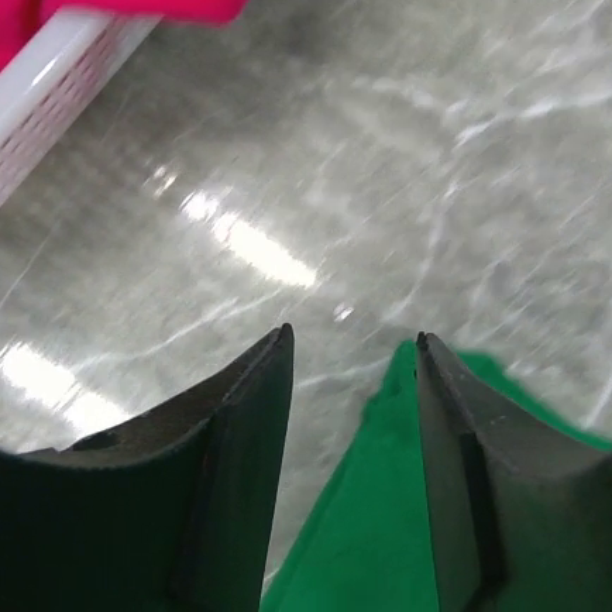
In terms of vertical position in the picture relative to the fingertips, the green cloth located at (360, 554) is further down.
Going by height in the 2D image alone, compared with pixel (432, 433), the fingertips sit higher.
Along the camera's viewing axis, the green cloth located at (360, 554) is 11 in out.
